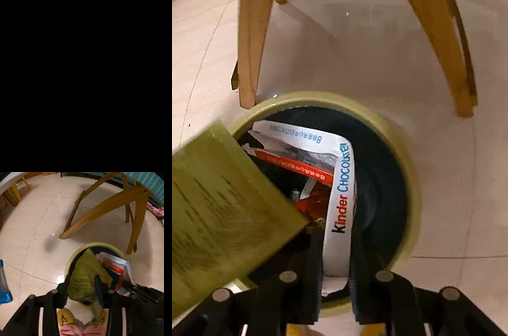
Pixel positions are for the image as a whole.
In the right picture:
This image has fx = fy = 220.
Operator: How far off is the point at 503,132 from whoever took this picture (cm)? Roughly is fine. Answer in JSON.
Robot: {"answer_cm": 43}
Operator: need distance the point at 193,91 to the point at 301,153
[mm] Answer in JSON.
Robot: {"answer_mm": 609}
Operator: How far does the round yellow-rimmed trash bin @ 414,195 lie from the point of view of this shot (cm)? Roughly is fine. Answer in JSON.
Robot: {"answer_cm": 20}
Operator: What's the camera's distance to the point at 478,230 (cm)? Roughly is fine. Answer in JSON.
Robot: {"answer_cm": 41}
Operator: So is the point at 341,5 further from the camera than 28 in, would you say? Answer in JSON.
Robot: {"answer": false}
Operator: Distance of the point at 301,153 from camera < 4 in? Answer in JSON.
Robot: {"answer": false}
